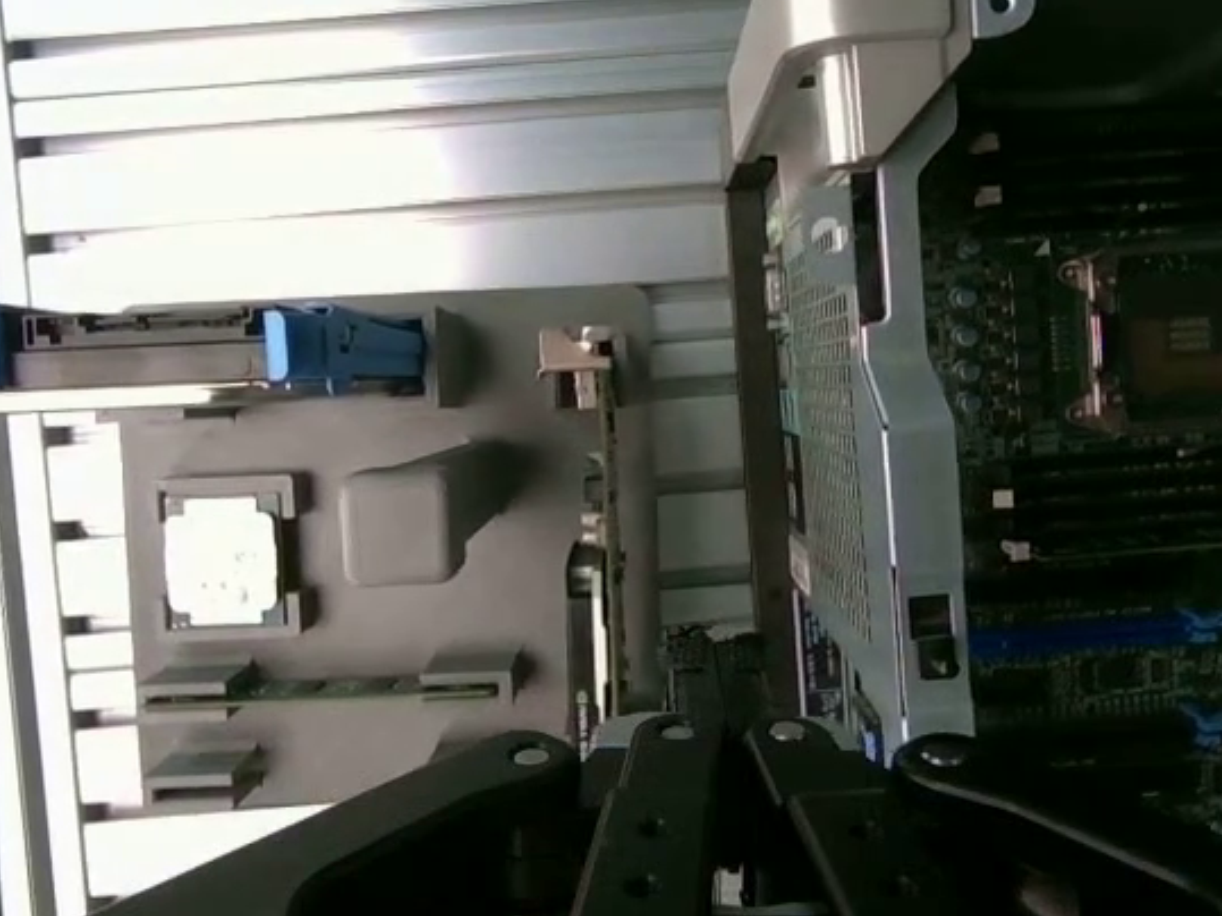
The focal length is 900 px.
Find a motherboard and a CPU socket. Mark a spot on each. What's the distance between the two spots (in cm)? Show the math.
Motherboard: pixel (1157, 286), depth ≈ 35.2 cm
CPU socket: pixel (1189, 320), depth ≈ 35.3 cm
Difference across the image ≈ 1.9 cm
Depth difference = 35.3 - 35.2 = 0.1 cm
Total distance = √(difference across the image² + depth difference²) = √(1.9² + 0.1²) = 1.9 cm
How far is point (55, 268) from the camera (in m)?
0.367
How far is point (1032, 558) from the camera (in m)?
0.337
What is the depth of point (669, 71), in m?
0.366
